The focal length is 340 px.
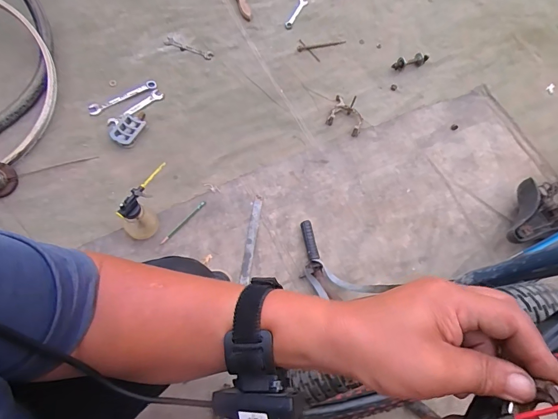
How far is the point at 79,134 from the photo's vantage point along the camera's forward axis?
36.86 inches

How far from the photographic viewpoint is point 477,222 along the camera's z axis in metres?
0.974

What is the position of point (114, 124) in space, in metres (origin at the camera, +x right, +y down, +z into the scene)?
(-0.456, -0.234, 0.946)

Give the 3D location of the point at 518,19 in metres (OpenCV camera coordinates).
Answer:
(0.829, -0.655, 1.194)

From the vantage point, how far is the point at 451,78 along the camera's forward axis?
111.4 centimetres

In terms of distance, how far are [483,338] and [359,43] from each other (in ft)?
3.694

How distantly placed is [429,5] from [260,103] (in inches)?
27.75

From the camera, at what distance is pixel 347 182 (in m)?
0.983

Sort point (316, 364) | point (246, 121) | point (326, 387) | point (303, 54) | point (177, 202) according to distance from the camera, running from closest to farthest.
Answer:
point (316, 364)
point (326, 387)
point (177, 202)
point (246, 121)
point (303, 54)

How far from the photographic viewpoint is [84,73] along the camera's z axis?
39.63 inches

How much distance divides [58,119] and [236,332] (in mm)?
947

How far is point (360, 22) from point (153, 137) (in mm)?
792

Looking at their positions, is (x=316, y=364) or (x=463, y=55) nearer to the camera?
(x=316, y=364)

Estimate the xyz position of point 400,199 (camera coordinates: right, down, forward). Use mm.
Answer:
(344, -28, 978)

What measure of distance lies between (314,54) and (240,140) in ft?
1.296

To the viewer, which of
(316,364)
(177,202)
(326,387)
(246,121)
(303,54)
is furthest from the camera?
(303,54)

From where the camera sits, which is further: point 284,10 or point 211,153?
point 284,10

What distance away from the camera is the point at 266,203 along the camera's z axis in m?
0.933

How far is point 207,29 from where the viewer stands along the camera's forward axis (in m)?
1.100

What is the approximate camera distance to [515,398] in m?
0.207

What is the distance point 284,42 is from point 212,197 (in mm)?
590

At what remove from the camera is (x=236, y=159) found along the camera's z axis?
3.215ft

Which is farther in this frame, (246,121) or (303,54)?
(303,54)
